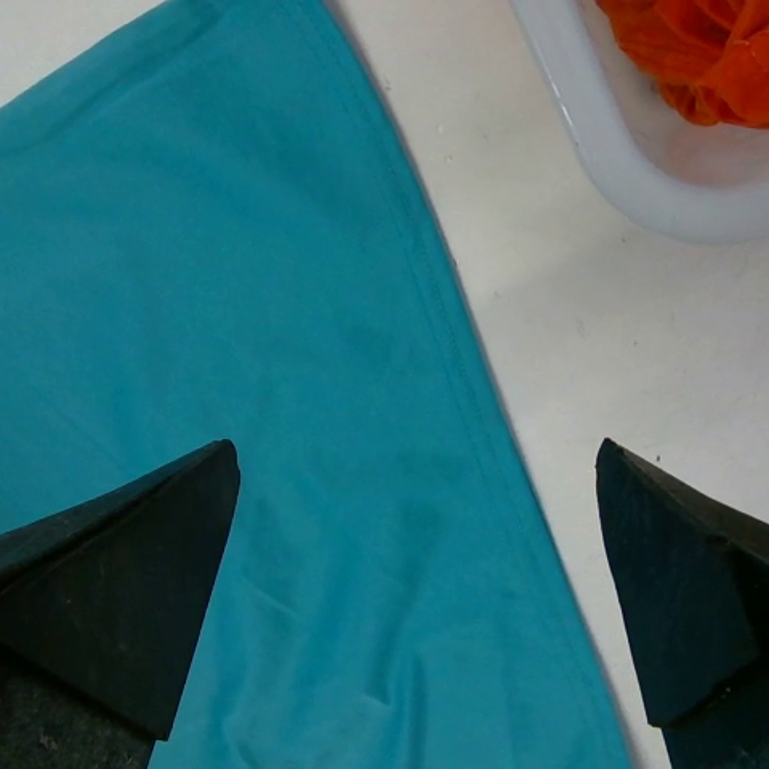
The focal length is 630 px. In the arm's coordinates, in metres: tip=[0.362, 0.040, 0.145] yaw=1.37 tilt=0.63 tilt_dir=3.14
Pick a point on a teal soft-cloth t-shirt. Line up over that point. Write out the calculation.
Teal soft-cloth t-shirt: at (178, 252)
Spot straight below the gripper: (470, 346)
Error right in the image ≈ -0.130 m
Error up in the image ≈ 0.040 m
Image right, in the arm's axes = (cos(yaw), sin(yaw)) = (cos(1.37), sin(1.37)) = (0.199, 0.980)
Image up, in the arm's axes = (-sin(yaw), cos(yaw)) = (-0.980, 0.199)
Move = error right × image right + error up × image up = -0.130 × (0.199, 0.980) + 0.040 × (-0.980, 0.199) = (-0.065, -0.119) m
Goal = tip + move = (0.362, 0.040) + (-0.065, -0.119) = (0.297, -0.079) m
Distance to move = √((-0.065)² + (-0.119)²) = 0.136 m
Lined up already (within 0.02 m)? 0.136 ≥ 0.02, so no
